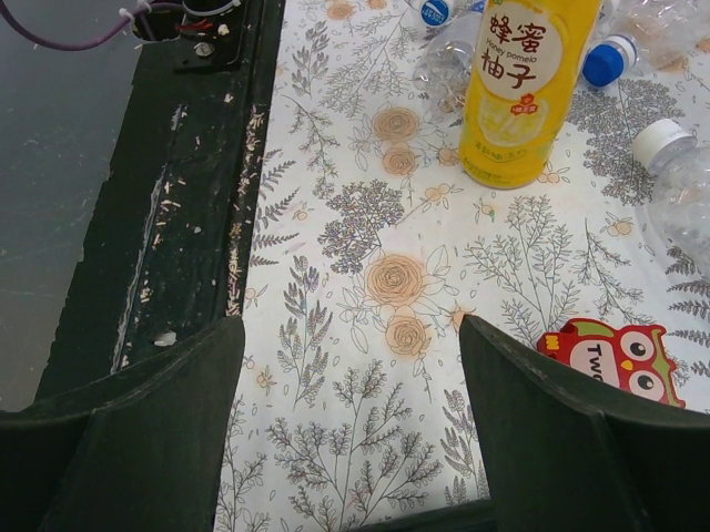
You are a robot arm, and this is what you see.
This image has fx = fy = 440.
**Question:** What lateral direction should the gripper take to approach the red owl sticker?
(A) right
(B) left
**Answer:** A

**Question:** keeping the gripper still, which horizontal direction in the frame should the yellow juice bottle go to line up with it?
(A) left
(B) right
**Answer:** A

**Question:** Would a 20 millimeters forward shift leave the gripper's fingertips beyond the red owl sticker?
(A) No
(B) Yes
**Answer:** A

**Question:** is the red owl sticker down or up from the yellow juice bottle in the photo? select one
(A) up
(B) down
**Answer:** B

